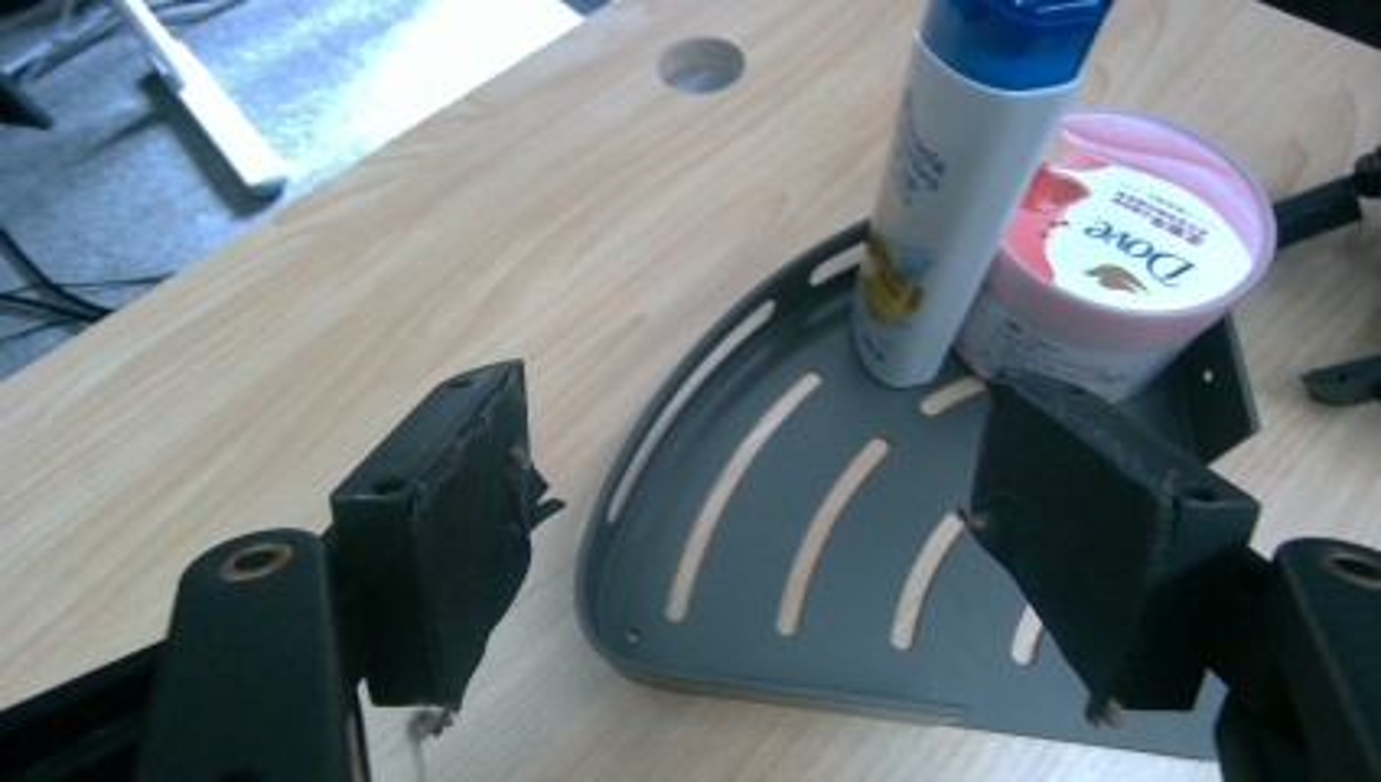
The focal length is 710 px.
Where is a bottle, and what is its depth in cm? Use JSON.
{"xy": [959, 180], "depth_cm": 19.5}
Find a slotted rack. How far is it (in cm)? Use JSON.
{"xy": [783, 539], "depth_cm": 26.9}
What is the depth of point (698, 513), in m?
0.28
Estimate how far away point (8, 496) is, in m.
0.30
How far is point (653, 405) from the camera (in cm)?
25.7
